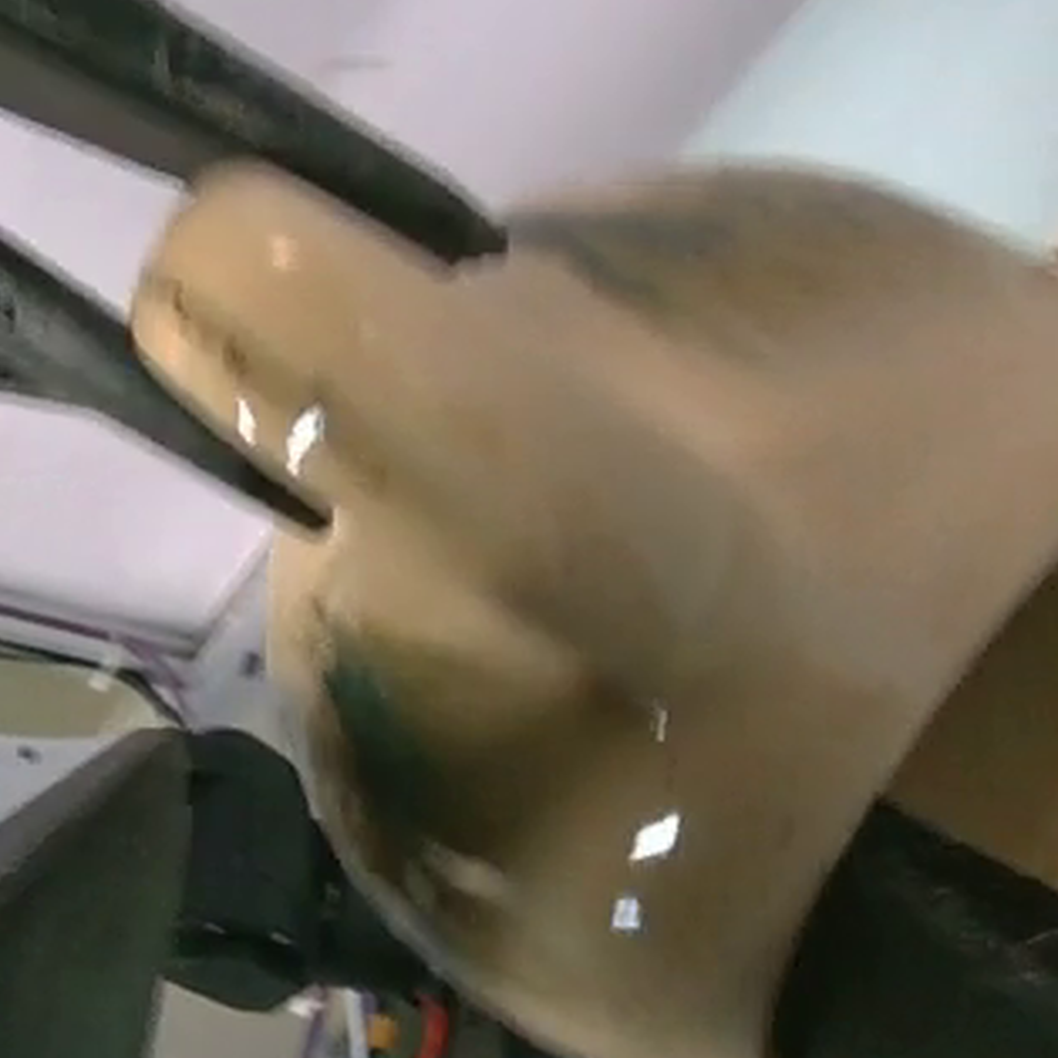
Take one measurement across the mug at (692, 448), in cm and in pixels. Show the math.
True size ~ 8.3 cm
Edges: (384, 912), (870, 183)
Size in pixels = sqrt((870 - 384)**2 + (912 - 183)**2) = 876 px
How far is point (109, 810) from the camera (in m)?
0.118
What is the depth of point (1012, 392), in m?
0.099
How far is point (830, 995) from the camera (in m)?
0.109
